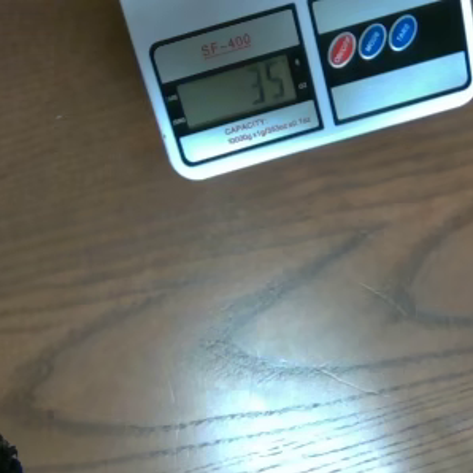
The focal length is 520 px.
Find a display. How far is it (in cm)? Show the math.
Pixel: (251, 88)
Endpoints: (182, 108), (290, 76)
Size in pixels = sqrt((290 - 182)**2 + (108 - 76)**2) = 113 px
True size ~ 5.1 cm
Distance = focal length * true size / size in pixels = 520 * 5.1 / 113 = 23.5 cm
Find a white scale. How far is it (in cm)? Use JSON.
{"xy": [280, 76], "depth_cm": 23.4}
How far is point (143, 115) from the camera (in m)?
0.252
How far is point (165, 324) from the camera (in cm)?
26.9
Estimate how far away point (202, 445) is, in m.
0.280
